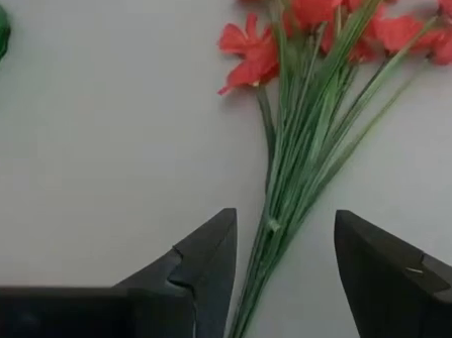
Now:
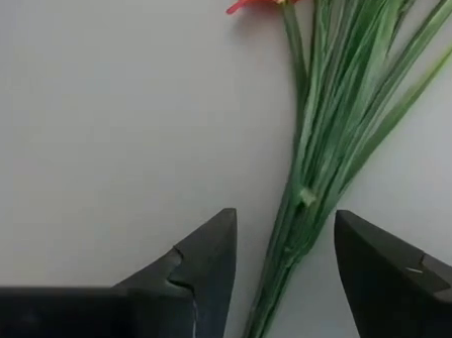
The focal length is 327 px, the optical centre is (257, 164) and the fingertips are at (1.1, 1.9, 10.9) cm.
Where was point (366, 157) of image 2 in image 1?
[317, 196]
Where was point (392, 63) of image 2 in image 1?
[335, 127]
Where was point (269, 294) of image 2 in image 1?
[248, 297]
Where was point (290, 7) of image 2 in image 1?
[262, 90]
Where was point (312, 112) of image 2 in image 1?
[278, 163]
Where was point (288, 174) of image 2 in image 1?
[263, 205]
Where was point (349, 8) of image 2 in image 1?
[301, 91]
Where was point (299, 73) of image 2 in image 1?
[269, 134]
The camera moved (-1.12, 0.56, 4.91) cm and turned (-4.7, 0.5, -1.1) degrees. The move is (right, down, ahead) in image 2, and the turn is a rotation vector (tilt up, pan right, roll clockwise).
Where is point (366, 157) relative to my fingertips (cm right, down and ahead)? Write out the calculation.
Match in image 1: (317, 196)
Lens distortion: small
Corrected for the turn = (317, 196) rotated by (4.7, -0.5, 1.1) degrees = (313, 170)
Disparity in x = 313 - 366 = -53 px
Pixels from centre = 313 - 257 = 56 px
Depth = (focal length * move right - pixels from centre * move ahead) / disparity = (327 * (-1.12) - 56 * 4.91) / (-53) = (-366.24 - 274.96) / (-53) = -641.2 / (-53) = 12.1 cm
Right of the camera = (x - centre x) * depth / focal length = (366 - 257) * 12.1 / 327 = 4.0 cm
Down from the camera = (y - centre y) * depth / focal length = (157 - 164) * 12.1 / 327 = -0.3 cm
From the fingertips = (right, down, depth) - fingertips = (4.0, -0.3, 12.1) - (1.1, 1.9, 10.9) = (2.9, -2.2, 1.2) cm
Between the fingers? no
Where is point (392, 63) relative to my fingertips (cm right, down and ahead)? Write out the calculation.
Match in image 1: (335, 127)
Lens distortion: small
Corrected for the turn = (335, 127) rotated by (4.7, -0.5, 1.1) degrees = (334, 101)
Disparity in x = 334 - 392 = -58 px
Pixels from centre = 334 - 257 = 77 px
Depth = (focal length * move right - pixels from centre * move ahead) / disparity = (327 * (-1.12) - 77 * 4.91) / (-58) = (-366.24 - 378.07) / (-58) = -744.31 / (-58) = 12.8 cm
Right of the camera = (x - centre x) * depth / focal length = (392 - 257) * 12.8 / 327 = 5.3 cm
Down from the camera = (y - centre y) * depth / focal length = (63 - 164) * 12.8 / 327 = -4.0 cm
From the fingertips = (right, down, depth) - fingertips = (5.3, -4.0, 12.8) - (1.1, 1.9, 10.9) = (4.2, -5.9, 1.9) cm
Between the fingers? no
